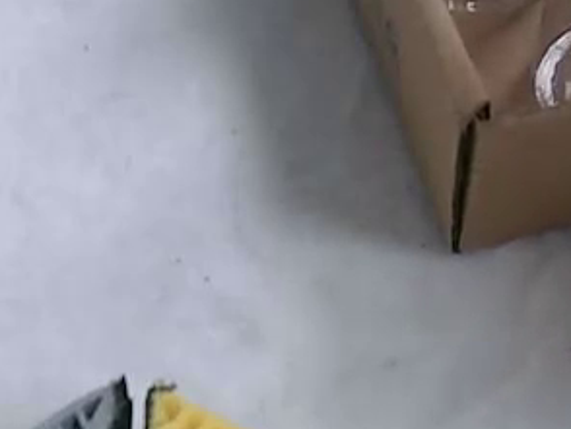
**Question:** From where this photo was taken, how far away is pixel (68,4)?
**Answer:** 22.9 centimeters

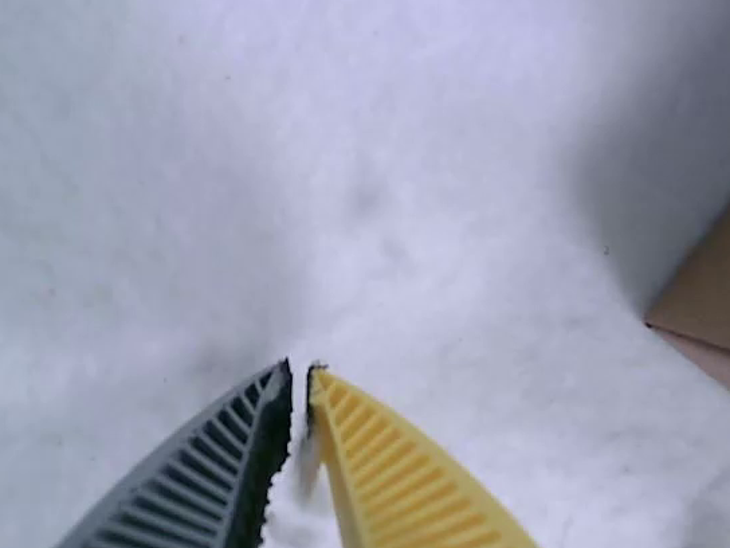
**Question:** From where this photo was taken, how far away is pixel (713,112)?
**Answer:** 14.5 centimeters

